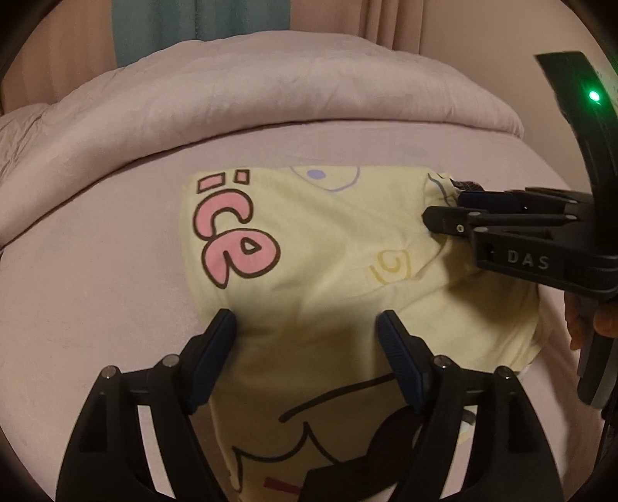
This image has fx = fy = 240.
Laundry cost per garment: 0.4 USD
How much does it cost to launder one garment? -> It costs 0.4 USD to launder one garment.
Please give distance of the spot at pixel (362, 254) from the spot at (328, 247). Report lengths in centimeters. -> 2.2
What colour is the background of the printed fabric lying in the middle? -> The fabric's background is pale yellow.
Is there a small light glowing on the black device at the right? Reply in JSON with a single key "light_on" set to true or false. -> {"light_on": true}
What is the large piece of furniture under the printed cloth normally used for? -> It is normally used for sleeping or resting on.
